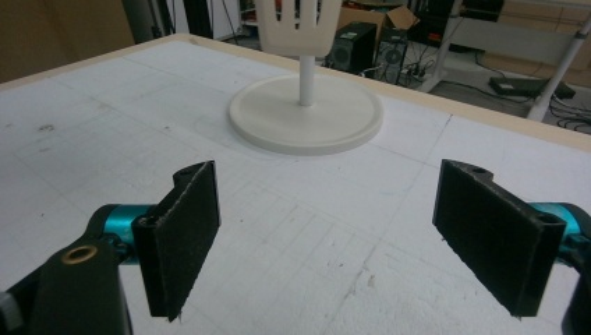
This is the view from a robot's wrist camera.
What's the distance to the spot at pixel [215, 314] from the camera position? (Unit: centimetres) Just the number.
20.4
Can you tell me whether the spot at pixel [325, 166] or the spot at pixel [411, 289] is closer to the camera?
spot at pixel [411, 289]
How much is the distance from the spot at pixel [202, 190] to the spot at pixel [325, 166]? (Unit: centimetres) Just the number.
24.4
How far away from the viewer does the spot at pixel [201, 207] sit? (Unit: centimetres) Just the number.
8.9
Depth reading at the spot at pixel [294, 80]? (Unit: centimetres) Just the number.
47.7
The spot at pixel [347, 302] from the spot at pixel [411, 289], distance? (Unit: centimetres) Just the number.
4.8
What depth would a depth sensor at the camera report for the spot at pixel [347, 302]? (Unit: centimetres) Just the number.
21.1
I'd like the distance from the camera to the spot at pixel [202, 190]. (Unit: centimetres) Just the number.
9.0
